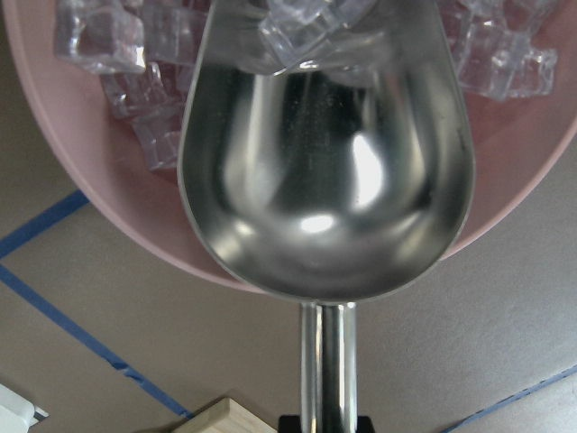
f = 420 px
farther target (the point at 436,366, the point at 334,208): the point at 436,366
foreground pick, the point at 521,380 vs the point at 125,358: the point at 125,358
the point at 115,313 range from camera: 29.5 centimetres
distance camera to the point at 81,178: 14.1 centimetres
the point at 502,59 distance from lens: 16.1 centimetres
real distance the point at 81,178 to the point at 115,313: 18.2 centimetres
